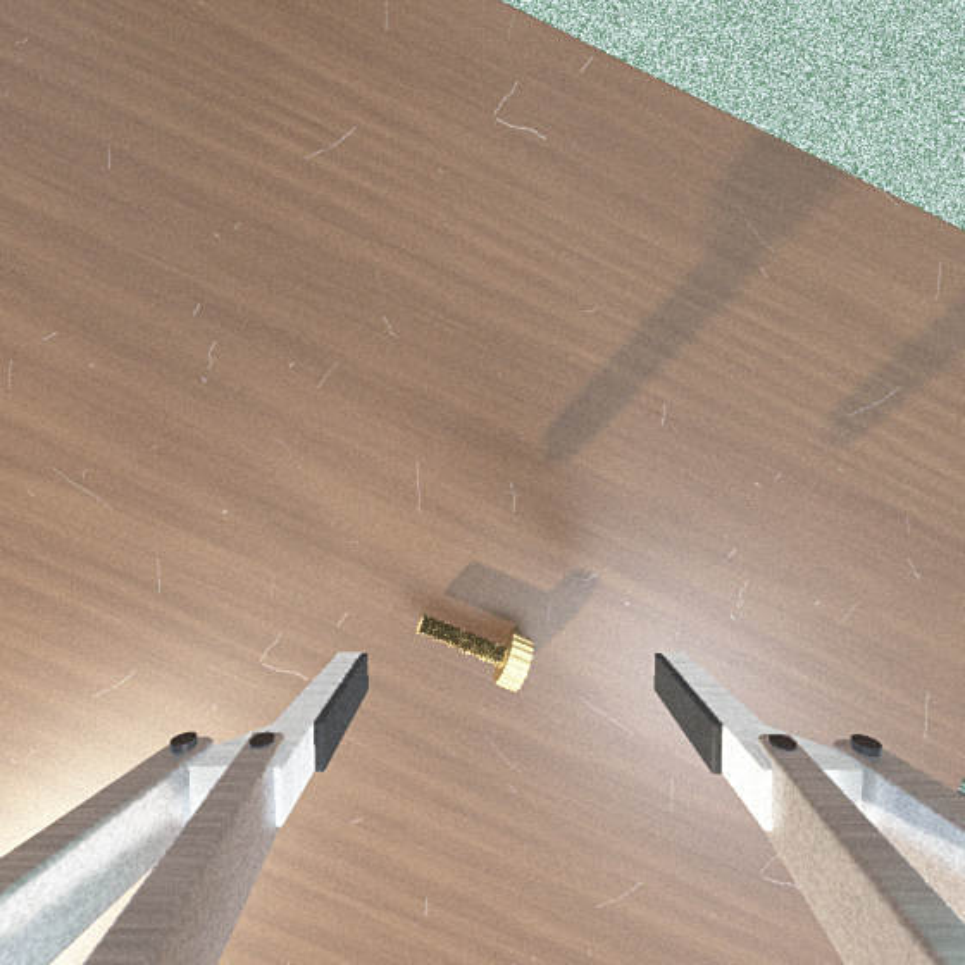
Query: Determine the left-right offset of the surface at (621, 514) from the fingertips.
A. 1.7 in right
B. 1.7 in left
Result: A
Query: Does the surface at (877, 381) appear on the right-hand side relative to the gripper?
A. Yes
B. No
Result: A
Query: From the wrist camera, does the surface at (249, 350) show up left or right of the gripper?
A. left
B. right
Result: A
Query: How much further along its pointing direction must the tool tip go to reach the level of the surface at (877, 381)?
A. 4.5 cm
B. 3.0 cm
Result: A
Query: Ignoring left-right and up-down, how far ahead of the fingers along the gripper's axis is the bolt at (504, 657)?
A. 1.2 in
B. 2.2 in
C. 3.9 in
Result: A
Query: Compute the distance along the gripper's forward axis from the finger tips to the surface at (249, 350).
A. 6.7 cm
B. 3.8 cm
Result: B
